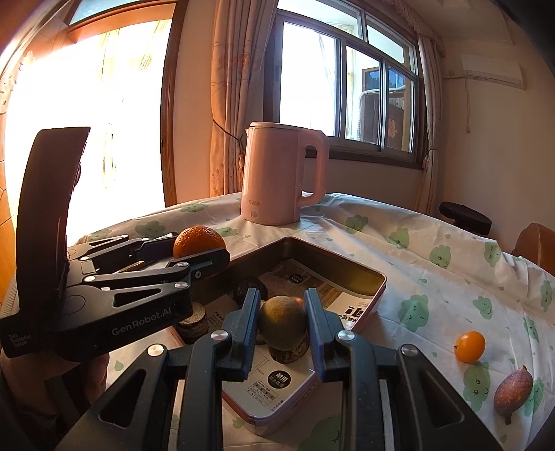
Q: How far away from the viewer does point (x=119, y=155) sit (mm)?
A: 804 mm
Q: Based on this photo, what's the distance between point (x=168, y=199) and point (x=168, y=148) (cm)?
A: 27.2 cm
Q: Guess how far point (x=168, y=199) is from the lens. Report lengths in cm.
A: 100.4 cm
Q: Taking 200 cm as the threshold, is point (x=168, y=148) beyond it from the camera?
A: nope
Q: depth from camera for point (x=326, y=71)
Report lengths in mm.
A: 1138 mm
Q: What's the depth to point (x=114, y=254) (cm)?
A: 13.0 cm
